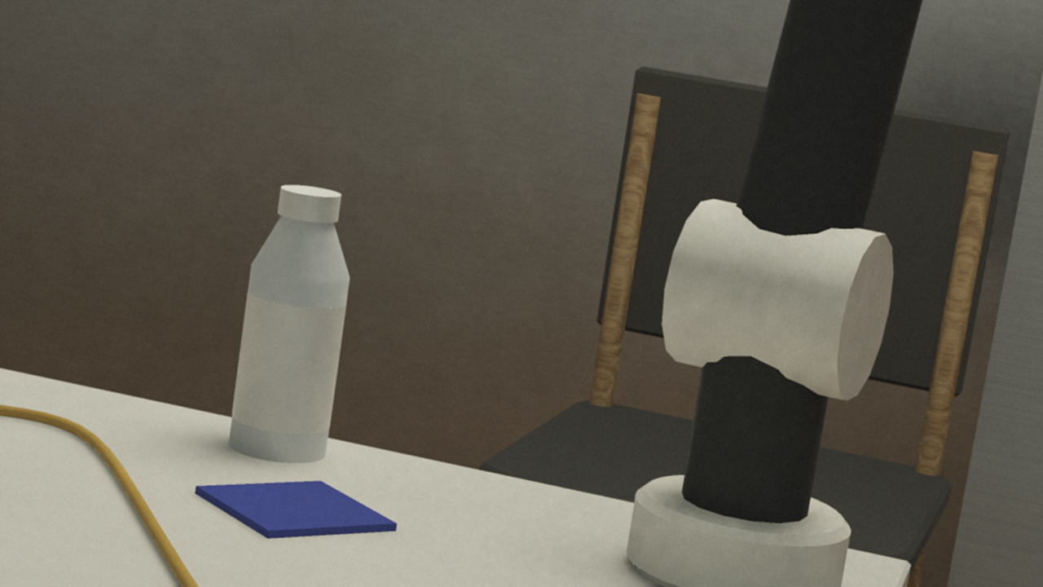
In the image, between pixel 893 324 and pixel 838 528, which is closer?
pixel 838 528

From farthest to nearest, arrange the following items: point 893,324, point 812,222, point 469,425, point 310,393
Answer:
1. point 469,425
2. point 893,324
3. point 310,393
4. point 812,222

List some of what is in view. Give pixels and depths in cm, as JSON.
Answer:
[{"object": "tile", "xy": [295, 509], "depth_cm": 105.7}]

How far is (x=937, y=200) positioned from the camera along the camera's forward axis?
8.307ft

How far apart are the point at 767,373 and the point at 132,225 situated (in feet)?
9.491

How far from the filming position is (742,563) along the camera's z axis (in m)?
1.014

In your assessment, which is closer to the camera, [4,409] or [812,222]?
[812,222]

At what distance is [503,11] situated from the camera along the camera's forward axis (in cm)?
358.2

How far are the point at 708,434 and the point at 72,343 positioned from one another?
9.688 feet

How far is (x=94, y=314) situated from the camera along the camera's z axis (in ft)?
12.638

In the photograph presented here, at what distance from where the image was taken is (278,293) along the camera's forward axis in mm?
1134

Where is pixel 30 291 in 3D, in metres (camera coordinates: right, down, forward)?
(-0.824, -0.003, 3.881)

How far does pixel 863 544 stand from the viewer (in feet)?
7.313

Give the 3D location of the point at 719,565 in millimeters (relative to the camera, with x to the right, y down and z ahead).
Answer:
(87, 119, 1016)

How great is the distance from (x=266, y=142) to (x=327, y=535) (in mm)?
2729

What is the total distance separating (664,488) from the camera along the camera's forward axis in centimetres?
106.7

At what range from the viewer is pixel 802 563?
1.020 metres

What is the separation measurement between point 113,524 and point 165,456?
0.123 m
